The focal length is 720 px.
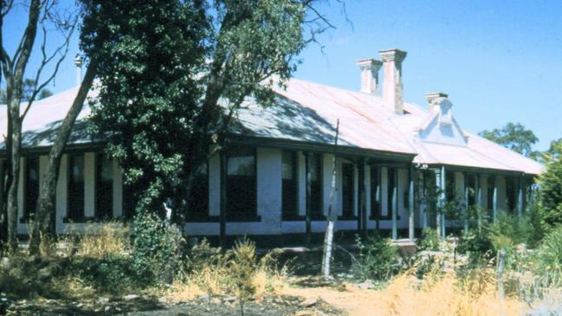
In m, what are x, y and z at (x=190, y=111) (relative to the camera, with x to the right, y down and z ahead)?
(-1.86, -0.97, 14.98)

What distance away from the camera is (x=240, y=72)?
1476 centimetres

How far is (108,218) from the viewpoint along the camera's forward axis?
19.7 metres

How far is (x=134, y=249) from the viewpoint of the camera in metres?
14.6

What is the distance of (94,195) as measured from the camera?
67.0 feet

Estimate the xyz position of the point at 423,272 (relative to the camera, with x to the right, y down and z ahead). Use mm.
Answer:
(2872, 2298, 14562)

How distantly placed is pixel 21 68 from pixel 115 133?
353 cm

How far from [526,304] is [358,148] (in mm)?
13325

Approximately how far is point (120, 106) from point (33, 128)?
8.75 m

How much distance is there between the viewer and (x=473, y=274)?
1051 cm

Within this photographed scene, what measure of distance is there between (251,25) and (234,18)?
745mm

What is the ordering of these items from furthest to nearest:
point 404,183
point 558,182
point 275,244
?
1. point 404,183
2. point 275,244
3. point 558,182

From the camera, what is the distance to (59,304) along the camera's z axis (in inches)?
463

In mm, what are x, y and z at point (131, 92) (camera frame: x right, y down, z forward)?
(-3013, -1324, 14570)

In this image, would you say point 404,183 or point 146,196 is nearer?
point 146,196

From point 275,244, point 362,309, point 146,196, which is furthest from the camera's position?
point 275,244

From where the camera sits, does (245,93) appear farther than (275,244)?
No

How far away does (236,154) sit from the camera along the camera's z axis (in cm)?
2016

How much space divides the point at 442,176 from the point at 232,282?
1402 centimetres

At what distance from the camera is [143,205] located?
14.6 m

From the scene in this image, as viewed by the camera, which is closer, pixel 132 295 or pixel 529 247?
pixel 132 295

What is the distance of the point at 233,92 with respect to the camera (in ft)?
48.8

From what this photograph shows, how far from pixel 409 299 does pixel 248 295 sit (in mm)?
4010
